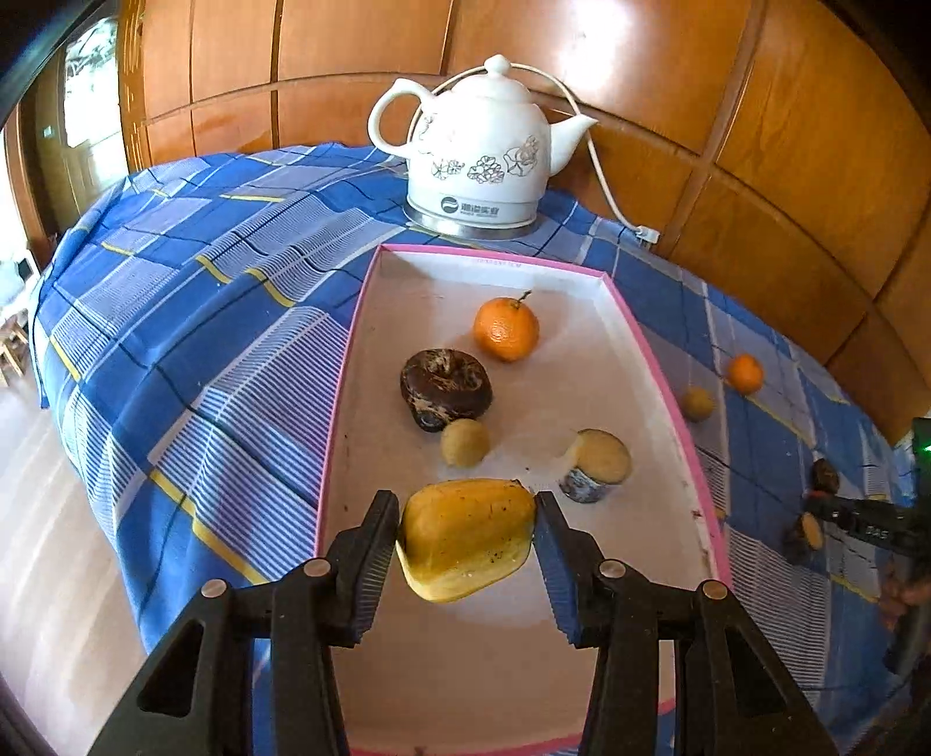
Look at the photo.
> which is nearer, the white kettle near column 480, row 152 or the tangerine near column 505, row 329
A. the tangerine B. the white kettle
A. the tangerine
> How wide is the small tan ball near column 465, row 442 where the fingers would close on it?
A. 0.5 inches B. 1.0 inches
B. 1.0 inches
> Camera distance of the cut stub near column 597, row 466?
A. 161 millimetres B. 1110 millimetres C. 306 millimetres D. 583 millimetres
A. 161 millimetres
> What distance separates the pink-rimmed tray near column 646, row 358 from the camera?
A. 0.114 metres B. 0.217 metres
B. 0.217 metres
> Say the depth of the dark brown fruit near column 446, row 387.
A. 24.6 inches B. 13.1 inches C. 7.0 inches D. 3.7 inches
C. 7.0 inches
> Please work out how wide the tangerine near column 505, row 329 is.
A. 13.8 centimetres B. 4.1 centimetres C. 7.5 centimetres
B. 4.1 centimetres
